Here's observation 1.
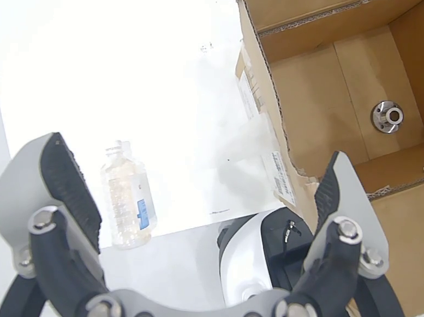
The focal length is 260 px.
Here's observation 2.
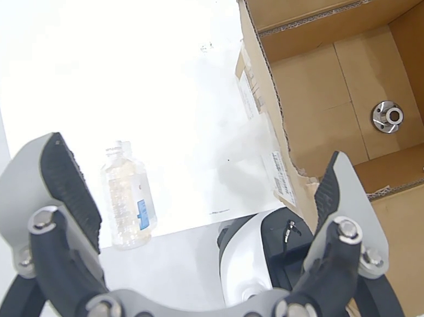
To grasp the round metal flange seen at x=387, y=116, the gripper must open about 2 inches.
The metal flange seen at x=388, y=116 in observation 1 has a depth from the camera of 17 inches.
